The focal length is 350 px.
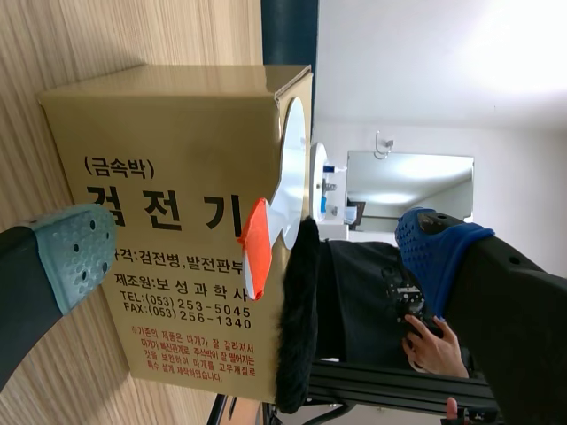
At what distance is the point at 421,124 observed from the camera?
2660 mm

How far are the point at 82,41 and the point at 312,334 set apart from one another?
18.8cm

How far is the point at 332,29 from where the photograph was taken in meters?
1.693

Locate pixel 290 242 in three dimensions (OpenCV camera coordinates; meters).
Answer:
(0.001, 0.015, 0.168)

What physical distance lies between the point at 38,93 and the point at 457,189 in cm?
299.5

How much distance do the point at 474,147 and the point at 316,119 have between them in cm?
122.4

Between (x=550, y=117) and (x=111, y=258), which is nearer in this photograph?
(x=111, y=258)

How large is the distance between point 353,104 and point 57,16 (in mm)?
2491

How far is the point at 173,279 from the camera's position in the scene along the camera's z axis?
176 millimetres

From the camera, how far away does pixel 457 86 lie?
206.3 centimetres

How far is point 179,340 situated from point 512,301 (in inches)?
6.96

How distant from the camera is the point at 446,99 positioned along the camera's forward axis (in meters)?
2.239

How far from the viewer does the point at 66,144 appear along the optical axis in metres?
0.146

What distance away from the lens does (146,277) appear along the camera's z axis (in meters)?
0.179

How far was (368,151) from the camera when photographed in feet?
9.209

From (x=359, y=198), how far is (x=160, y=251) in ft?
9.613

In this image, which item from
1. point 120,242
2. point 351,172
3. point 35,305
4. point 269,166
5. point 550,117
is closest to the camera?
point 35,305

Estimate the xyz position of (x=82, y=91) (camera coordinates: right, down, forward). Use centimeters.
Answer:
(-8.3, -4.8, 13.8)

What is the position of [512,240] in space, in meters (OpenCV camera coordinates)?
(1.617, 0.217, 2.478)

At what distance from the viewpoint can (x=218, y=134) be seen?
0.131 metres

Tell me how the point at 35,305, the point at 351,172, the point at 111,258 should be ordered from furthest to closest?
the point at 351,172, the point at 111,258, the point at 35,305

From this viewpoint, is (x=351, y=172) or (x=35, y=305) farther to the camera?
(x=351, y=172)

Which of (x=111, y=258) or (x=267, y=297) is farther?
(x=267, y=297)
